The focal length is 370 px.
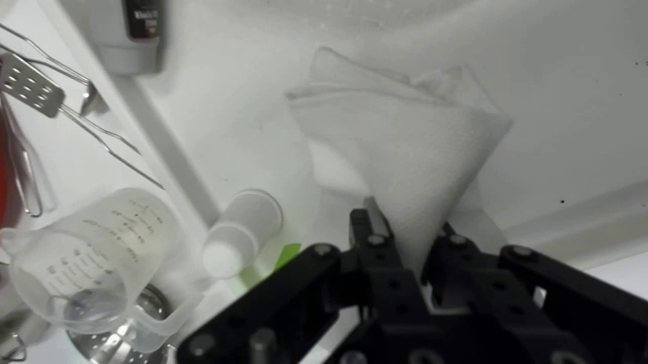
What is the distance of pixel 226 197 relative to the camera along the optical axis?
0.299 meters

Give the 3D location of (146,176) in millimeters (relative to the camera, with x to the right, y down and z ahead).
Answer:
(-143, -5, 300)

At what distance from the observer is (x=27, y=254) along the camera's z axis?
0.797ft

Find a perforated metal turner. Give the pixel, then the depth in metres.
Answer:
[33,86], 0.282 metres

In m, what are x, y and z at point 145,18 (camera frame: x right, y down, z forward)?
(-0.112, -0.103, 0.234)

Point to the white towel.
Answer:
[404,141]

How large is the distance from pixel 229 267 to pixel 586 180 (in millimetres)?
253

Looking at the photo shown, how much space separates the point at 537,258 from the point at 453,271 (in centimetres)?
2.9

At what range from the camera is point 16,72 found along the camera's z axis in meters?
0.280

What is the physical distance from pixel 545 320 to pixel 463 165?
0.070 m

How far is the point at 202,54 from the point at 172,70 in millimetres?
26

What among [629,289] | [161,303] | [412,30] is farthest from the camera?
[161,303]

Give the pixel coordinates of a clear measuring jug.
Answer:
(142,222)

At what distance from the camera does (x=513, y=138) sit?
25.6cm

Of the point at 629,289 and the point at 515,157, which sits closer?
the point at 515,157

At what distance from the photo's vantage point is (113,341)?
1.081 feet

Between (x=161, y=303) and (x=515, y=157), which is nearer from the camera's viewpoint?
(x=515, y=157)

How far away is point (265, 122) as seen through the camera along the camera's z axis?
0.273 m

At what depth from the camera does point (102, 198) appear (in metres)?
0.284

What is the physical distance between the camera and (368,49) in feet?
0.812
